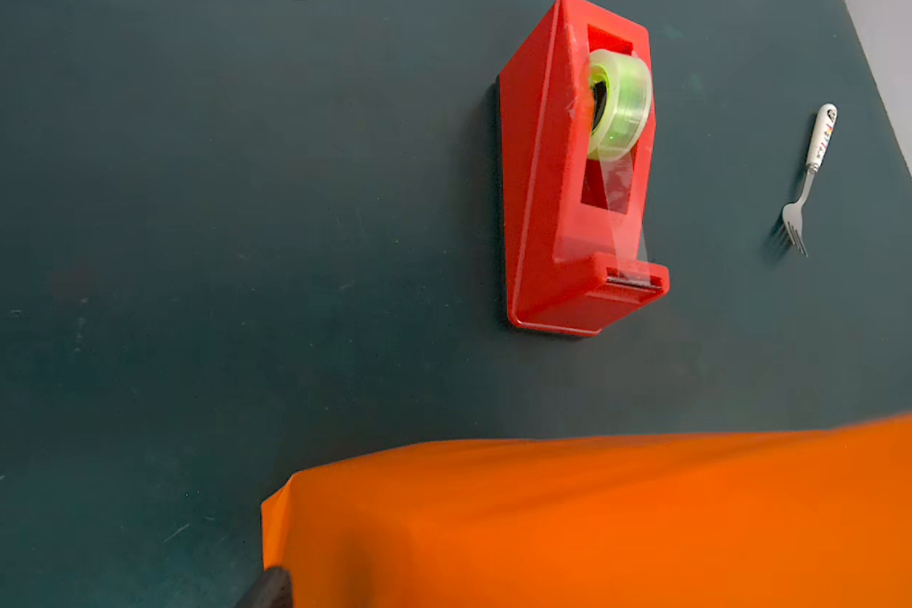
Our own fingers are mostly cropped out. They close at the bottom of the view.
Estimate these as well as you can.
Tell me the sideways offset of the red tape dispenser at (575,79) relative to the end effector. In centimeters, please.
Right 6.8cm.
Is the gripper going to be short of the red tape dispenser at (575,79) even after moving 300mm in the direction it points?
No.
